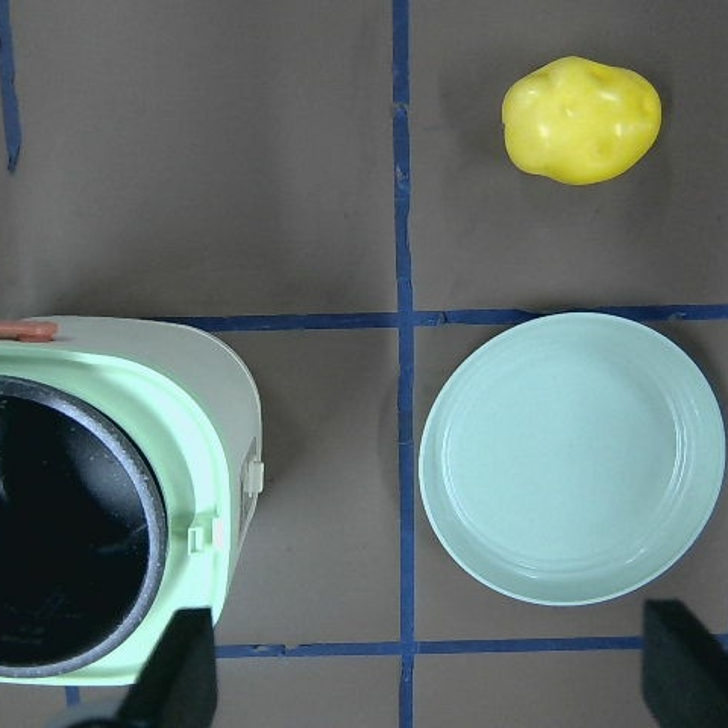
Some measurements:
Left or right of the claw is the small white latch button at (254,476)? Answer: It's left for the small white latch button at (254,476).
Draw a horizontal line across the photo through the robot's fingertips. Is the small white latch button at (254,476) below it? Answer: No.
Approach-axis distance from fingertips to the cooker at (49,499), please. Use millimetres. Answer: Looks like 261 millimetres.
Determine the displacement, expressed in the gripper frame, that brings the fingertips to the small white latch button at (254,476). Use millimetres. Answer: In the gripper's own frame, the offset from the fingertips to the small white latch button at (254,476) is 79 millimetres to the left, 26 millimetres down and 231 millimetres forward.
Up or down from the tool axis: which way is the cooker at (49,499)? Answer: To aim directly at the cooker at (49,499), the end effector must shift, in its own frame, down.
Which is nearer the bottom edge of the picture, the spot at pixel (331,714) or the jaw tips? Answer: The spot at pixel (331,714) is nearer the bottom of the picture than the jaw tips.
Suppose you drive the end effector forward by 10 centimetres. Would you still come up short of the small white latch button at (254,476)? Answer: Yes.
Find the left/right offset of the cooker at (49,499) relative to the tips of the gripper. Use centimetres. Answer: Close to 20.8 centimetres to the left.
